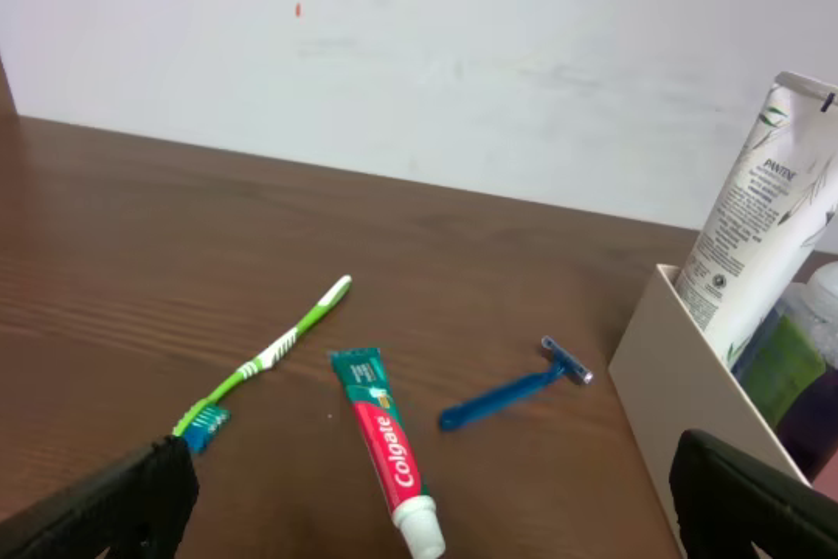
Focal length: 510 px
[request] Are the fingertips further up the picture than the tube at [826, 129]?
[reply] No
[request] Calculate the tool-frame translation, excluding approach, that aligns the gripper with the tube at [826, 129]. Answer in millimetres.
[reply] Right 191 millimetres; up 33 millimetres
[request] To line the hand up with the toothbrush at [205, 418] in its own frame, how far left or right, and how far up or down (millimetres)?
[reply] Left 119 millimetres; down 118 millimetres
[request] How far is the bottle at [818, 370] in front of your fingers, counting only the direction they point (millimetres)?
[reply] 139 millimetres
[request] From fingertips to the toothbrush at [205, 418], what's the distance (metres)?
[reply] 0.221 metres
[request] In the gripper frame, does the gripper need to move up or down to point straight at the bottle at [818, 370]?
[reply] Down
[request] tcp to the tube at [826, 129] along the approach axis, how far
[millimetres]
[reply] 172 millimetres
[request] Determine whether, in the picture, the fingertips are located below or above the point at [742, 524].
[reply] Above
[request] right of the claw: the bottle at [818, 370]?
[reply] Yes
